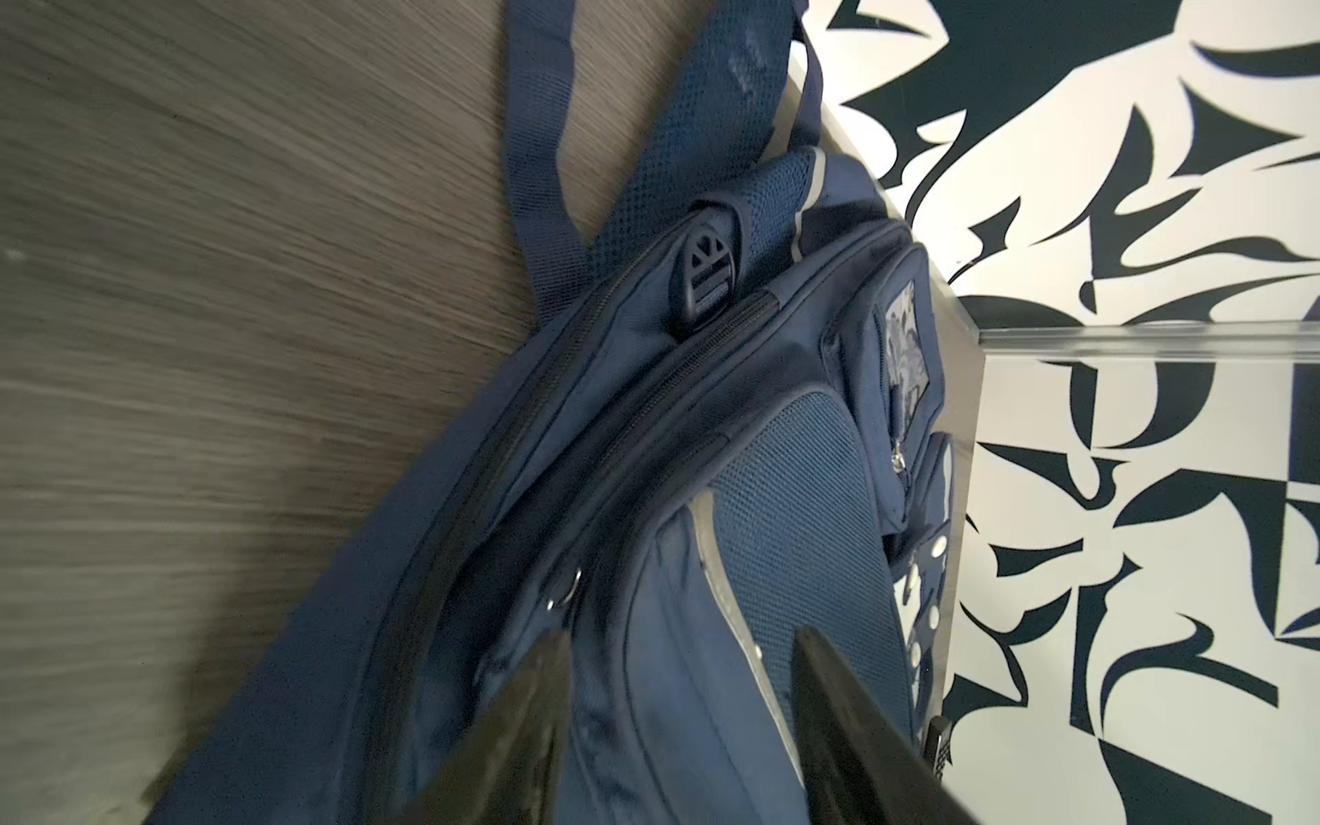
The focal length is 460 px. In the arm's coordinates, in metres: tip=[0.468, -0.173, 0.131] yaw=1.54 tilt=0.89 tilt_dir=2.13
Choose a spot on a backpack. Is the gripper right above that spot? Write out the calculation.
Backpack: at (625, 445)
Spot straight below the gripper: (620, 631)
Offset right in the picture ≈ 0.020 m
Offset up in the picture ≈ 0.038 m
Picture right, in the arm's axes = (cos(yaw), sin(yaw)) = (cos(1.54), sin(1.54)) = (0.031, 1.000)
Picture up, in the arm's axes = (-sin(yaw), cos(yaw)) = (-1.000, 0.031)
Move = offset right × picture right + offset up × picture up = 0.020 × (0.031, 1.000) + 0.038 × (-1.000, 0.031) = (-0.037, 0.021) m
Goal = tip + move = (0.468, -0.173) + (-0.037, 0.021) = (0.431, -0.152) m
Distance to move = √((-0.037)² + 0.021²) = 0.043 m
Lined up (within 0.02 m)? 0.043 ≥ 0.02, so no
